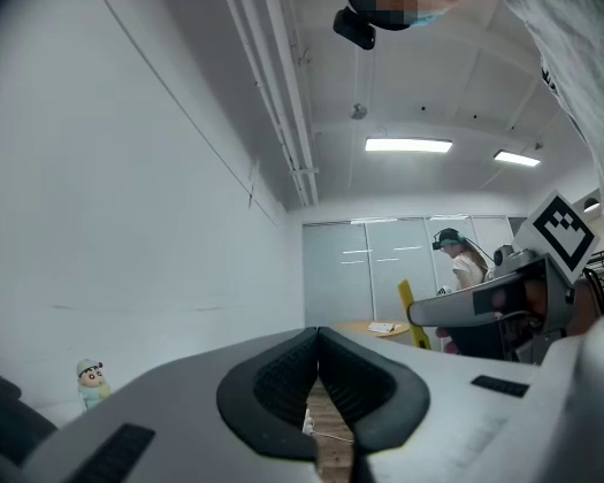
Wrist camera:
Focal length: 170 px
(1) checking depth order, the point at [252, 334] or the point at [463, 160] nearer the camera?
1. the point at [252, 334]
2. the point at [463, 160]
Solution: 1.
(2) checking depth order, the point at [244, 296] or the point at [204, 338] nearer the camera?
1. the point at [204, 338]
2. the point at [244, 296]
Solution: 1.
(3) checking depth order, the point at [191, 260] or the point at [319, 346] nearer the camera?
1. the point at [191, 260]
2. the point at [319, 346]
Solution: 2.
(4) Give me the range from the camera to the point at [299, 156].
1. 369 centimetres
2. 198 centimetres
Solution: 2.
